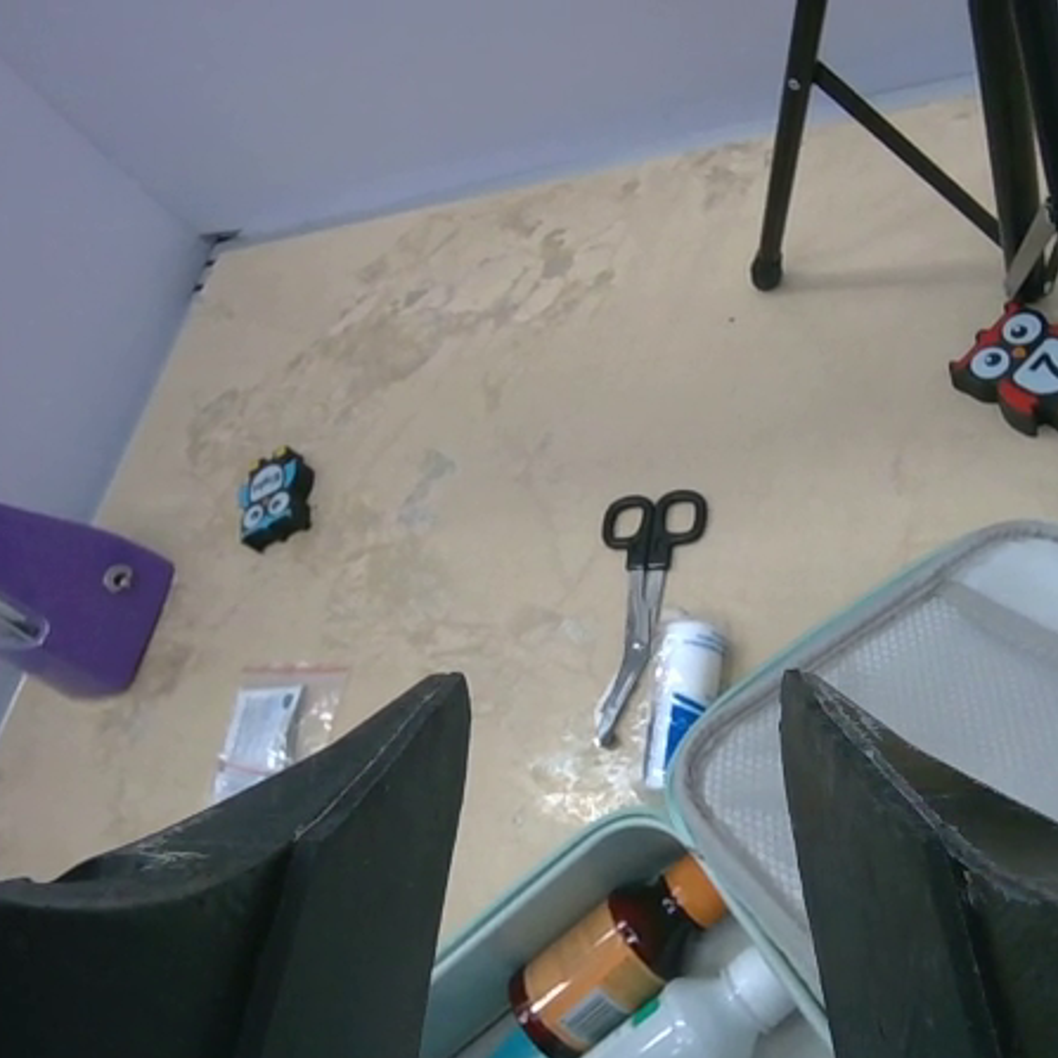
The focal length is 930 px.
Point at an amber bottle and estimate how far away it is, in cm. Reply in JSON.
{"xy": [611, 964], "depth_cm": 37.7}
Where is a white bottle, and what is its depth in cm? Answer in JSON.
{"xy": [680, 1054], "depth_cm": 35.2}
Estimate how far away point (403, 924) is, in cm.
10.7
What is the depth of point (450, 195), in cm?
74.2
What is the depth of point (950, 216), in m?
0.52
